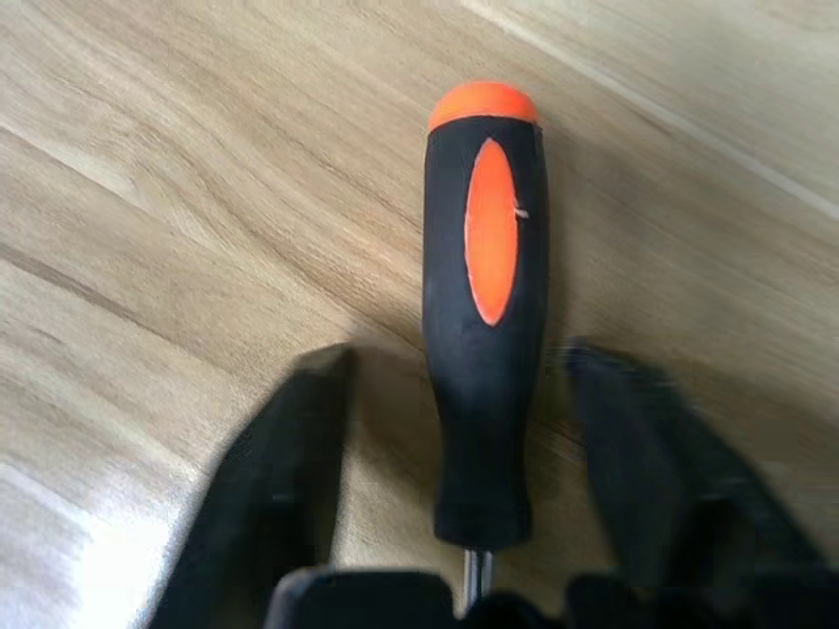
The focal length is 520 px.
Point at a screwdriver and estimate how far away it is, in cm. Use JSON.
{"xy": [485, 329], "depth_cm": 9.1}
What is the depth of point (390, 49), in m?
0.118
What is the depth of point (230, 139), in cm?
11.4
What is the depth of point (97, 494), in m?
0.104
